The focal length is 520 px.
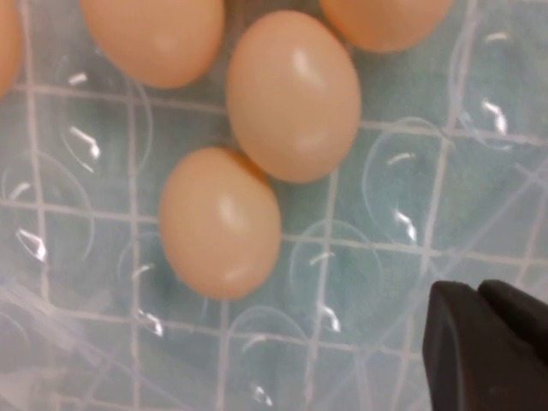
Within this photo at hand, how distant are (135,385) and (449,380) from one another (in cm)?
20.2

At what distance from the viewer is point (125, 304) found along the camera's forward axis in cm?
23.1

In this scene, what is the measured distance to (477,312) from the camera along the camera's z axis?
97 mm

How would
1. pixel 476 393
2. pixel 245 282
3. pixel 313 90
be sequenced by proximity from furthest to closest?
pixel 245 282, pixel 313 90, pixel 476 393

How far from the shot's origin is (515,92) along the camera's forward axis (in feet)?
0.61

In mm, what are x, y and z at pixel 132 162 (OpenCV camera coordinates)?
(-57, -19, 208)

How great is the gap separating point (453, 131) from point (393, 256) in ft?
0.18

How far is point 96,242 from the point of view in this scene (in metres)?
0.22

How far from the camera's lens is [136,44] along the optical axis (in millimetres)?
154

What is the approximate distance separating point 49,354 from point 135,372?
0.04 metres

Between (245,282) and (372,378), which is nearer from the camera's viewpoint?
(245,282)

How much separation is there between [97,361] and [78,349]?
0.01 m

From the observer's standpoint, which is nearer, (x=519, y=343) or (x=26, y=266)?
(x=519, y=343)

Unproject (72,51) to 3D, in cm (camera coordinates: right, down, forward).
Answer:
(-7.6, -5.9, 19.6)

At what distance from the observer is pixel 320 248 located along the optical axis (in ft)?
0.70

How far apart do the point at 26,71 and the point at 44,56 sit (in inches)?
0.40

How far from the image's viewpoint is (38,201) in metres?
0.22

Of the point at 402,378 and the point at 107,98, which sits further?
the point at 402,378

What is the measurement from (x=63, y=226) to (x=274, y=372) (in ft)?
0.37

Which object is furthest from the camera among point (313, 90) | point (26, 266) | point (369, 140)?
point (26, 266)

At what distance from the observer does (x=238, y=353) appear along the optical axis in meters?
0.23

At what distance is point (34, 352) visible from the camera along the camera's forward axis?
246 millimetres

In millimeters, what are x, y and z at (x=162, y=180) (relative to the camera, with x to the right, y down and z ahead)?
(-46, -12, 210)
